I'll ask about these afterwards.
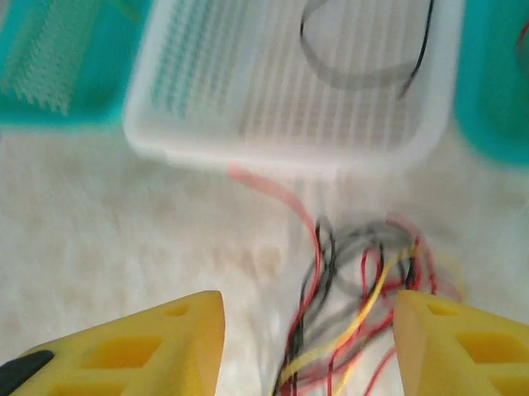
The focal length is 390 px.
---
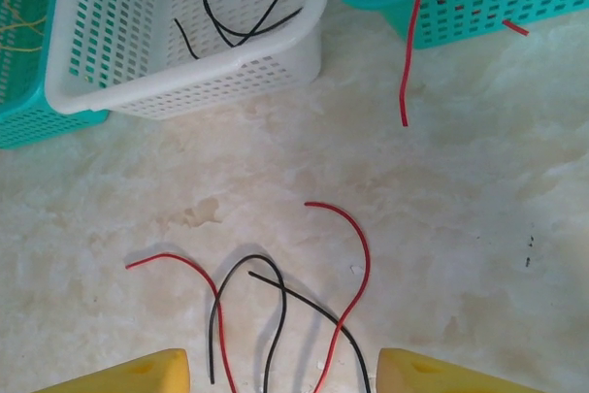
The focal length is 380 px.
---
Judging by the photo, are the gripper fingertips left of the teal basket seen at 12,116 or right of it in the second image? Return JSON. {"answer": "right"}
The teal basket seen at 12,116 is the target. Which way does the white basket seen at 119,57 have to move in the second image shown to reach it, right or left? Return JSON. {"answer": "left"}
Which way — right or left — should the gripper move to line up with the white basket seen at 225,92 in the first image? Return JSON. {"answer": "left"}
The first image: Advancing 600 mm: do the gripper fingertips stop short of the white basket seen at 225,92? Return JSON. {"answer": false}
